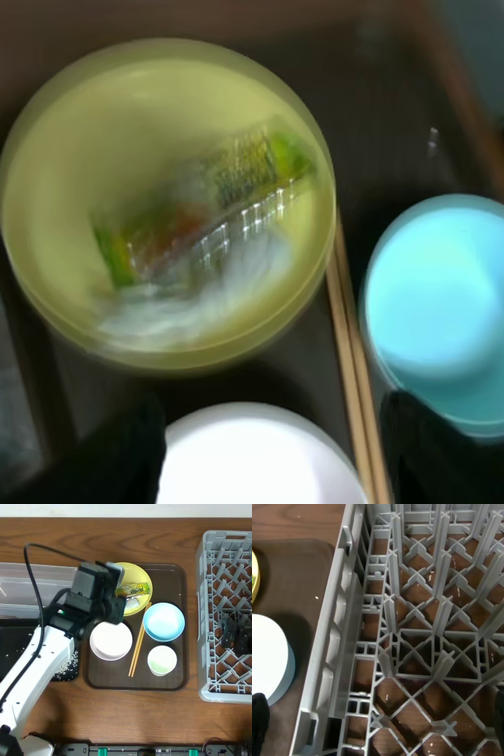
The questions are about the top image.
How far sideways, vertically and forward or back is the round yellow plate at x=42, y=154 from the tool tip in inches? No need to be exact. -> 5 inches to the left, 0 inches up and 7 inches forward.
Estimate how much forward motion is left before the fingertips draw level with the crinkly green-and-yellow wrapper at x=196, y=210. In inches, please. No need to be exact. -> Roughly 7 inches ahead of the tips.
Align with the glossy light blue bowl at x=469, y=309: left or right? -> Should be right.
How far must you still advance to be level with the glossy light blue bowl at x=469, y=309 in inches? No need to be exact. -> Approx. 7 inches.
